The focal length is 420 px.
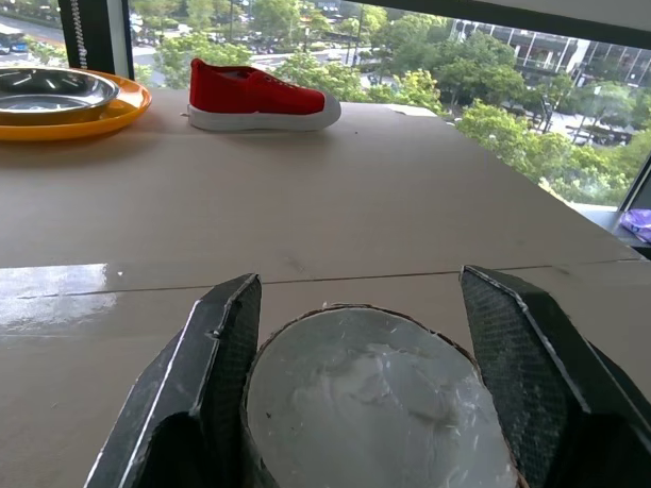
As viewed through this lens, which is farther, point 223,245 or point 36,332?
point 223,245

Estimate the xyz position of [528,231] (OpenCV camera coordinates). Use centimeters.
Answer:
(15.9, -1.0, 33.4)

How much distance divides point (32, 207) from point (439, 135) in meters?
0.45

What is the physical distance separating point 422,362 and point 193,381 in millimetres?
49

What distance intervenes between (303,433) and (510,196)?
369mm

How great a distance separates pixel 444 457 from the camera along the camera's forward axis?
0.252ft

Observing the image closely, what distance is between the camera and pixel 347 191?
1.147 ft

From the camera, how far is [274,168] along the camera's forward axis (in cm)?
37.3

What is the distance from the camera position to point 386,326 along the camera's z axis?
97 mm

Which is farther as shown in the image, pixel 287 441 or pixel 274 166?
pixel 274 166

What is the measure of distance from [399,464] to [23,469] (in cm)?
13.0

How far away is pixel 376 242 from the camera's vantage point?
0.28 meters

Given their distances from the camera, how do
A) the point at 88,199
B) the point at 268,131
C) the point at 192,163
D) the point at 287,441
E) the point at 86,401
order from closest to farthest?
1. the point at 287,441
2. the point at 86,401
3. the point at 88,199
4. the point at 192,163
5. the point at 268,131

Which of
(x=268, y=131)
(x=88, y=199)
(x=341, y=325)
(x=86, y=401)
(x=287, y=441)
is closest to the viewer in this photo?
(x=287, y=441)

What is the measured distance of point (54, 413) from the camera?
0.497 feet

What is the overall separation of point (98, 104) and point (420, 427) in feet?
1.31

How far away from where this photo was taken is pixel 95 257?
0.23 meters

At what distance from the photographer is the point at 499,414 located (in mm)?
84

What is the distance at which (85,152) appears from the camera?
0.35m

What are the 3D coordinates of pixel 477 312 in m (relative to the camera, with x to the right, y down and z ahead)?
(0.036, 0.016, 0.100)

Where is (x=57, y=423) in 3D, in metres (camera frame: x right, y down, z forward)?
(-0.096, 0.065, 0.149)

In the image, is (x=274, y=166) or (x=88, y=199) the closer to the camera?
(x=88, y=199)

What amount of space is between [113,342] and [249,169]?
0.21 m
